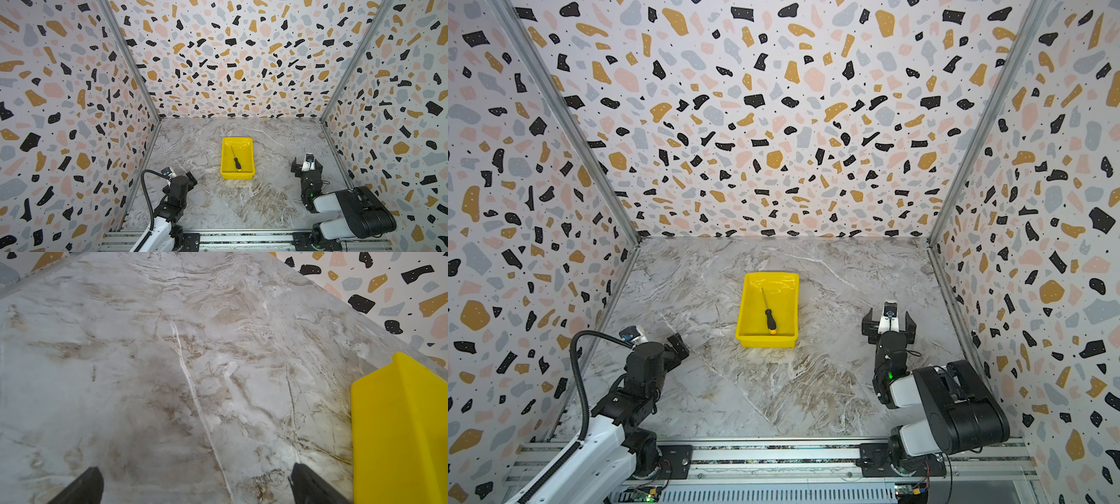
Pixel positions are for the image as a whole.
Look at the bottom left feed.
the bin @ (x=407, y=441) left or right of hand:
right
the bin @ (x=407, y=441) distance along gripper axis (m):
0.077
